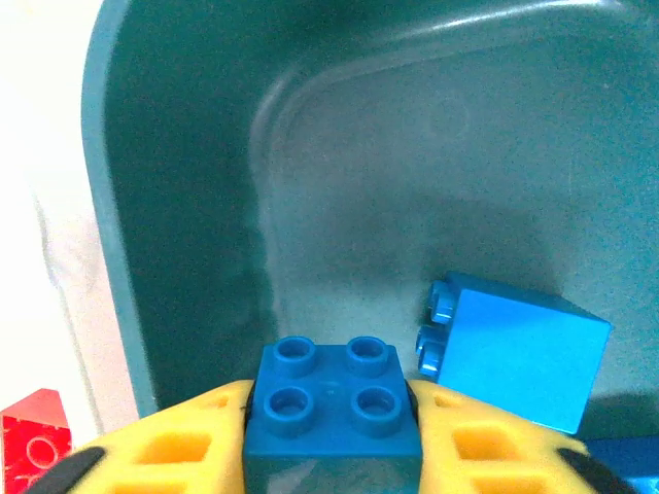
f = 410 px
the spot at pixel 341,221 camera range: 141 mm.
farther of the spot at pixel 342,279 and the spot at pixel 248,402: The spot at pixel 342,279.
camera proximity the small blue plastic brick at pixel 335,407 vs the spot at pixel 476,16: The small blue plastic brick at pixel 335,407.
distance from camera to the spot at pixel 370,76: 130 mm.
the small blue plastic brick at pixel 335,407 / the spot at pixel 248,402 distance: 17 mm.
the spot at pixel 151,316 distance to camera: 93 mm.
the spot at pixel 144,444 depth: 68 mm.
